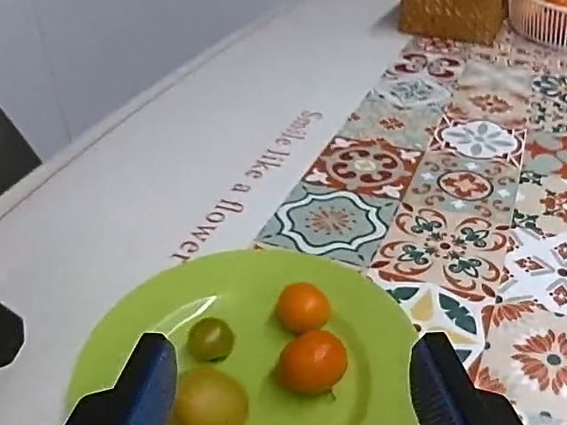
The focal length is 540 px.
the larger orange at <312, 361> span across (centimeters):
3.7
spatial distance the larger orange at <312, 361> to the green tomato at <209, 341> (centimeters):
7.0
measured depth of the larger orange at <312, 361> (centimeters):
29.9
